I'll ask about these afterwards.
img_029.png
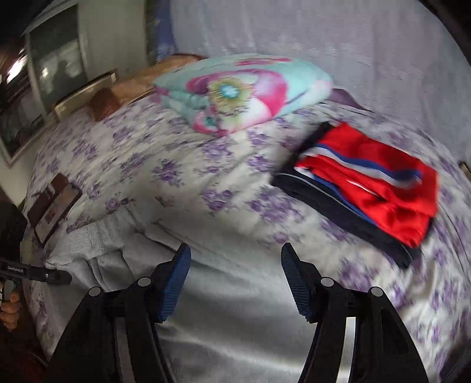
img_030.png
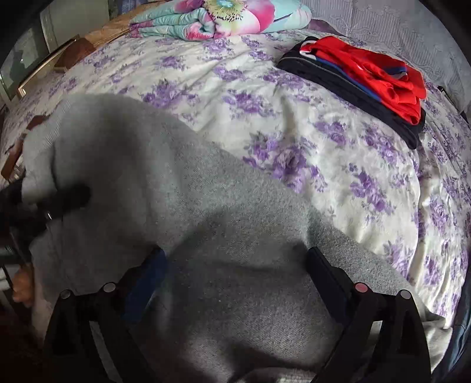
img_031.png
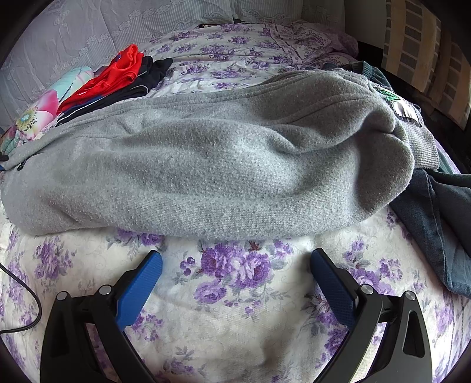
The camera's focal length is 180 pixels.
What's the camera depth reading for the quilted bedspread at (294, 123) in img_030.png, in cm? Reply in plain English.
Estimated at 16.8 centimeters.
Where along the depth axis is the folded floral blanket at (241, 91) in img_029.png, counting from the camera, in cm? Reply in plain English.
28.3 centimeters.
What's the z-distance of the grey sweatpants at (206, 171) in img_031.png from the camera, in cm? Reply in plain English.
10.6 centimeters.
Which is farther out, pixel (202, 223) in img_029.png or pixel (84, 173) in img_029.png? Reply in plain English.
I think pixel (84, 173) in img_029.png.
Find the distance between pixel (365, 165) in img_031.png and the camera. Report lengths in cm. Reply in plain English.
Around 10.2 centimeters.
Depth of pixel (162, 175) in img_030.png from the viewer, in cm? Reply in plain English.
It's roughly 11.4 centimeters from the lens.
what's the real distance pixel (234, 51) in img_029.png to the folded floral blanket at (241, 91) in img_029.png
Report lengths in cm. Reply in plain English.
It comes to 52.4 centimeters.
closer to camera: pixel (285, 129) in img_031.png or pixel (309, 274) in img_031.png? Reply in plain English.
Pixel (309, 274) in img_031.png is closest.
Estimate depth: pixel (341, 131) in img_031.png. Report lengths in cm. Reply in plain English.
9.9 centimeters, roughly.
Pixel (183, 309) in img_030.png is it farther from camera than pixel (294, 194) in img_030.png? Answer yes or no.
no
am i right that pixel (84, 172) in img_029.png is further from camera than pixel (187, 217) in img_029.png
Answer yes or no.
yes
